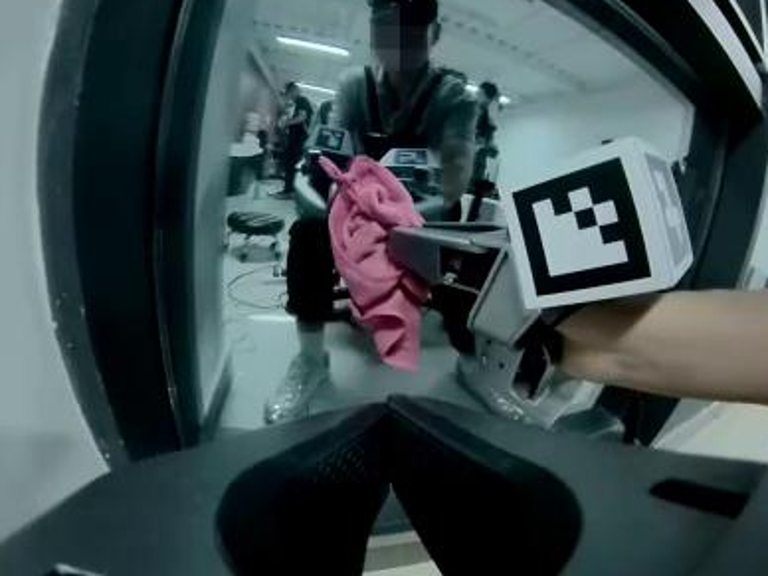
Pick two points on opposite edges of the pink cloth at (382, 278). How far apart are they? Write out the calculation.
True span ≈ 17.5 cm
Edge pixels: (368, 157), (392, 364)
Apparent span = √((392 − 368)² + (364 − 157)²) = 208 px
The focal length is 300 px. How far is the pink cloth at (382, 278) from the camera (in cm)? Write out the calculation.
Depth = focal length × true span / apparent span = 300 × 17.5 / 208 = 25.2 cm
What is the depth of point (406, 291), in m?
0.245
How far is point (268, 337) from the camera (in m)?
0.927
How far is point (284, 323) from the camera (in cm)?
103.0
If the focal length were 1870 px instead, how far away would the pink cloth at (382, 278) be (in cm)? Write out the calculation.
Depth = focal length × true span / apparent span = 1870 × 17.5 / 208 = 157.3 cm
